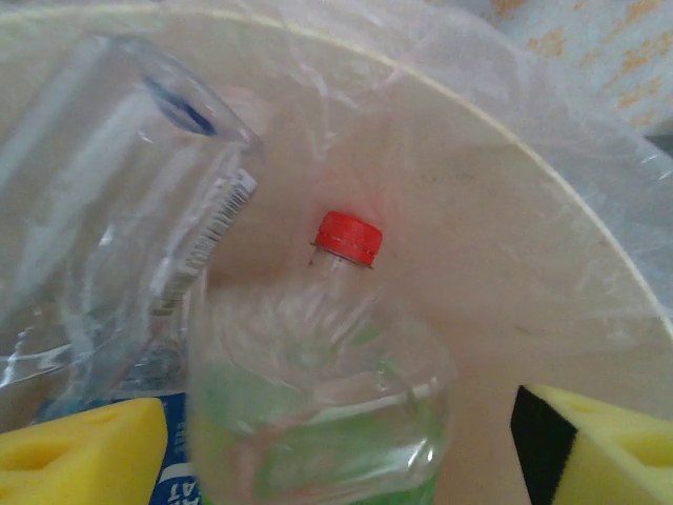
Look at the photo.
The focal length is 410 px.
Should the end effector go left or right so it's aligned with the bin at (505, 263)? right
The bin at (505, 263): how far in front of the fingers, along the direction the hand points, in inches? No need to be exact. 3 in
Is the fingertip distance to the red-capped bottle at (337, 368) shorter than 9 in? yes
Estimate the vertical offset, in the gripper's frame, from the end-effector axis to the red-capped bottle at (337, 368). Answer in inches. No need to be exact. 2 in down
